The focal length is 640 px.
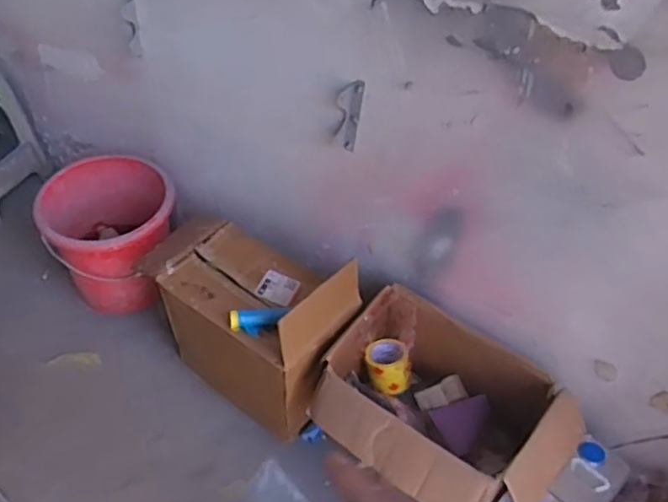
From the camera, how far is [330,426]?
53.14 inches

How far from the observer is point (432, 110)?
126.5 centimetres

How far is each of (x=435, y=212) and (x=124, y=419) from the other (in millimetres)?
1000

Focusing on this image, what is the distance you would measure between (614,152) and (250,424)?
3.544 ft

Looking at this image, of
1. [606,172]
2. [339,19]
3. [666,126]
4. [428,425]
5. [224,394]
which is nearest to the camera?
[666,126]

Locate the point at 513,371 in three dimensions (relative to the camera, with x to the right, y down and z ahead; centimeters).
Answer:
(37.7, 25.7, 140.6)

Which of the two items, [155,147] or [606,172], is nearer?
[606,172]

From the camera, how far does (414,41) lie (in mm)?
1206

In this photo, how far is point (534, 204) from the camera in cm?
125.0

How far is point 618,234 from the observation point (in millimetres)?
1189

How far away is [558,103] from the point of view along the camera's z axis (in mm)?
1114

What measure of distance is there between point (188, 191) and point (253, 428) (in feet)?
2.321

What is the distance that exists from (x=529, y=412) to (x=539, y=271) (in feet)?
1.034

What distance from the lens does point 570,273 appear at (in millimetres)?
1283

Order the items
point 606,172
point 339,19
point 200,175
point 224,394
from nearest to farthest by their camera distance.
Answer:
point 606,172 < point 339,19 < point 224,394 < point 200,175

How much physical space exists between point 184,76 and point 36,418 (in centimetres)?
99.8

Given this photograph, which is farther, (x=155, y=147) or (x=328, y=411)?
(x=155, y=147)

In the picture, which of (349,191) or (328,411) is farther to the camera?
(349,191)

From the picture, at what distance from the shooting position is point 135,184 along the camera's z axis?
1837 millimetres

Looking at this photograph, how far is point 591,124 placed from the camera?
1.104 m

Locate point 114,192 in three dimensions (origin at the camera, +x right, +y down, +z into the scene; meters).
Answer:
(-0.655, -0.173, 1.835)

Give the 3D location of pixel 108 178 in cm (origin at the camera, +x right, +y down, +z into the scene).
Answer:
(-66.5, -21.3, 181.4)

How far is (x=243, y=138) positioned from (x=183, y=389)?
2.307 feet
